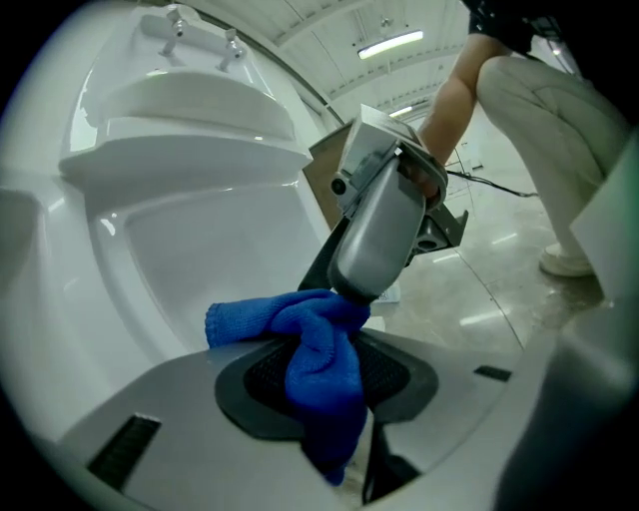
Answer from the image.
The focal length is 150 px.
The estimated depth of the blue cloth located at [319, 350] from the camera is 6.8 cm.
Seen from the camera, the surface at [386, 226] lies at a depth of 7.4 cm.
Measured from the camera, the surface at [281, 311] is 8.0 cm away.
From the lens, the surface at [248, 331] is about 7.1 cm away.
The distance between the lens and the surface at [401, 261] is 7.2 cm.
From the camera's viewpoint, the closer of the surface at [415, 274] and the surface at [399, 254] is the surface at [399, 254].
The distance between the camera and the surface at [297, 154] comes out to 19.5 cm.
